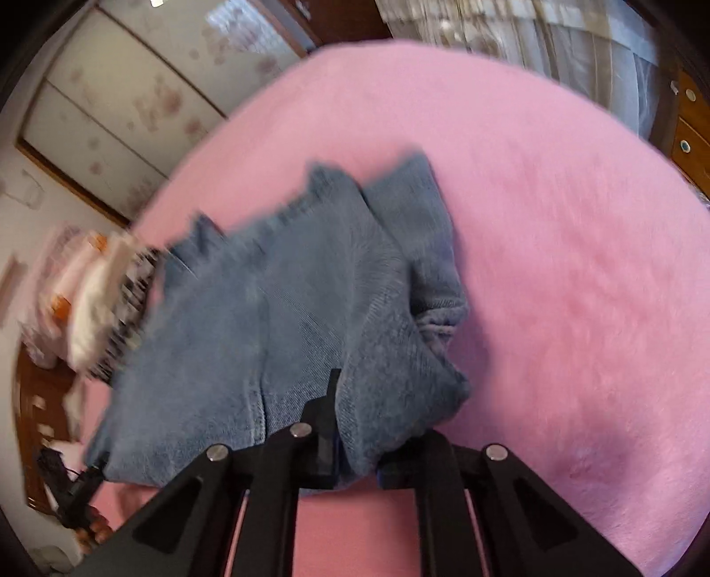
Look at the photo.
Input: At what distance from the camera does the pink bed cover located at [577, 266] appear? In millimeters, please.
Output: 113 millimeters
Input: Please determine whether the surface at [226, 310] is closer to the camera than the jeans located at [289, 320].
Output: no
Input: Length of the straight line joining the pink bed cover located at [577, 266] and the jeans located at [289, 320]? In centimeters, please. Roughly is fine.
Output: 19 centimeters
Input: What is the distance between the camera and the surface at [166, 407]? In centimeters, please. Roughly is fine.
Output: 24 centimeters
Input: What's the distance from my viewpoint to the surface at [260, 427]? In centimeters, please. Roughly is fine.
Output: 17 centimeters
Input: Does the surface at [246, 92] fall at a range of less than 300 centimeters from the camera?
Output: yes
